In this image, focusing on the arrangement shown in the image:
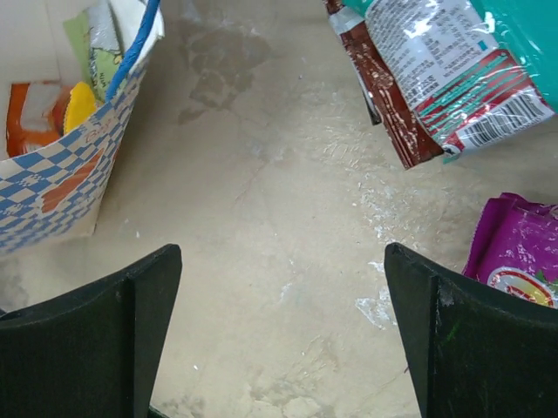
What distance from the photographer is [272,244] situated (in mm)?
312

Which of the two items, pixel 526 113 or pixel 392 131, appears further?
pixel 392 131

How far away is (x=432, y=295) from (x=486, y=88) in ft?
0.388

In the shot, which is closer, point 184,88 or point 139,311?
point 139,311

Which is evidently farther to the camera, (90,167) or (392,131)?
(90,167)

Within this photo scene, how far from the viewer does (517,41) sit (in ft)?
0.489

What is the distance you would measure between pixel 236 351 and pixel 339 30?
308 millimetres

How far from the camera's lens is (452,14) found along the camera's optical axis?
15.8 cm

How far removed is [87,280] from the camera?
1.477 feet

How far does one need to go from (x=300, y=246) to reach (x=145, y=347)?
0.198 metres

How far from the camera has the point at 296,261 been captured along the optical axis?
1.001ft

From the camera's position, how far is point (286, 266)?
1.018 ft

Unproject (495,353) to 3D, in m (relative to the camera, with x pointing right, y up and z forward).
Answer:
(0.044, -0.030, 0.071)

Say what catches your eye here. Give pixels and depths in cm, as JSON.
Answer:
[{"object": "red-brown packet", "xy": [392, 114], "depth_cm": 20.4}]

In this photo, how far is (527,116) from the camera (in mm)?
161

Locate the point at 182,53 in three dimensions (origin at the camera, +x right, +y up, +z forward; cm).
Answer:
(-9.5, 14.9, 31.5)

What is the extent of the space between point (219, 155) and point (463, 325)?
0.270m

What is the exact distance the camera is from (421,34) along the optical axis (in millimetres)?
168
